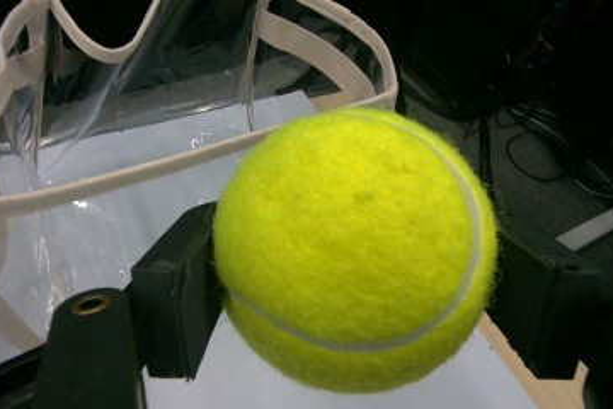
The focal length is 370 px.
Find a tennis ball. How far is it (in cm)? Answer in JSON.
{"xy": [355, 225], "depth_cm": 7.0}
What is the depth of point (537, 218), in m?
1.338
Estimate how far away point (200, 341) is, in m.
0.077
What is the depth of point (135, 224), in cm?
37.5
